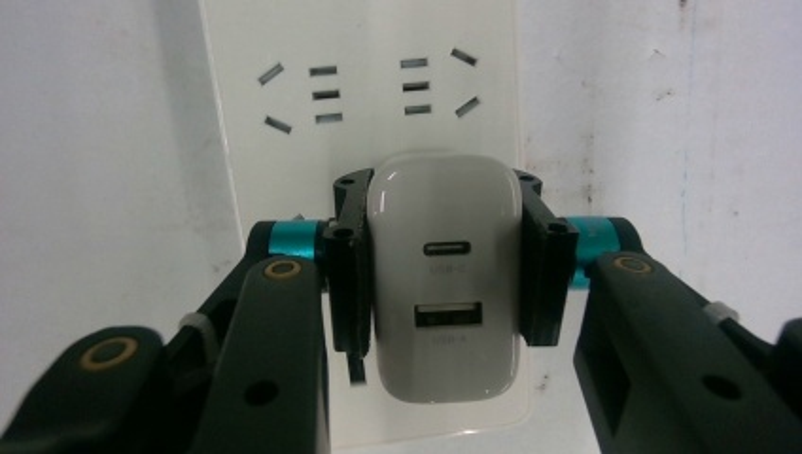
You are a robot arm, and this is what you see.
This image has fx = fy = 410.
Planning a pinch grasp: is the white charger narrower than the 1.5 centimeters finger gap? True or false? False.
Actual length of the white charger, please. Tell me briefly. Taking its longest dimension, the white charger measures about 5.6 centimeters.
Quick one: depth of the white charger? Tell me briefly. The distance from the camera to the white charger is 8.5 centimeters.
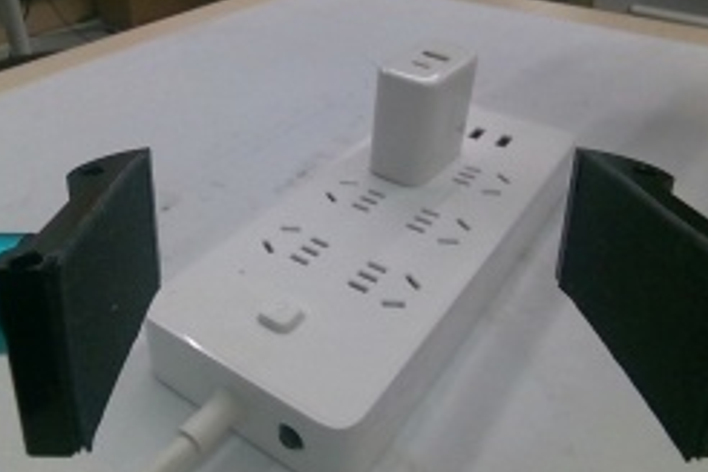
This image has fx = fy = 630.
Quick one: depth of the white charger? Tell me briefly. The distance from the camera to the white charger is 24.6 centimeters.
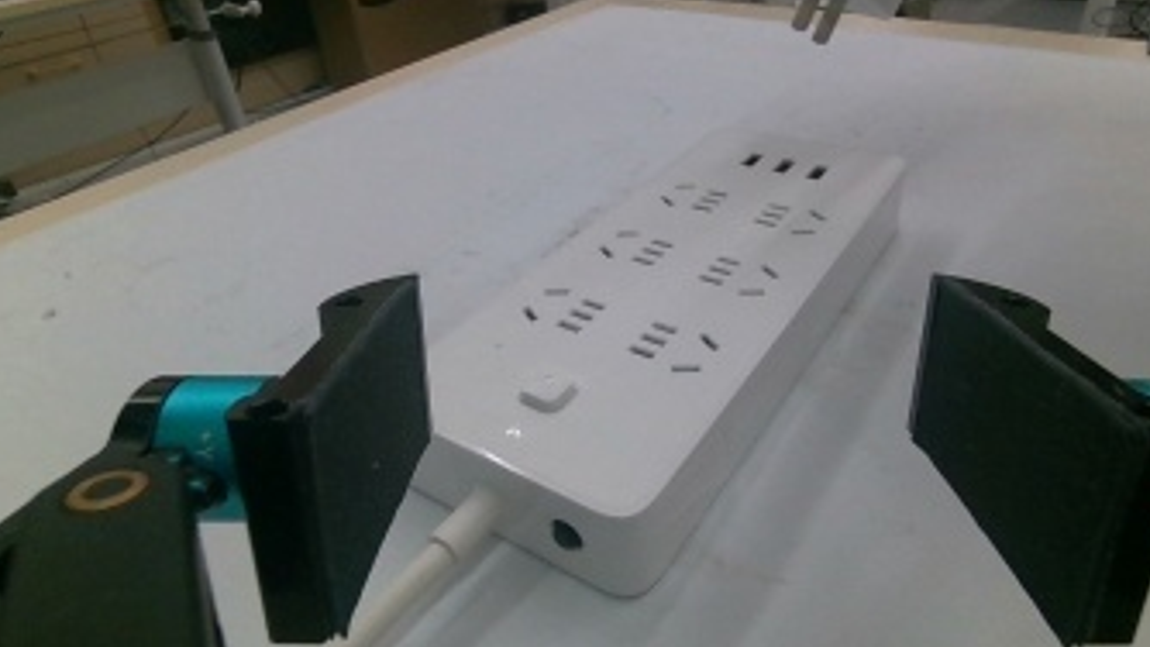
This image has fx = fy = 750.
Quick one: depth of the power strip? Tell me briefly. The distance from the camera to the power strip is 20.2 centimeters.
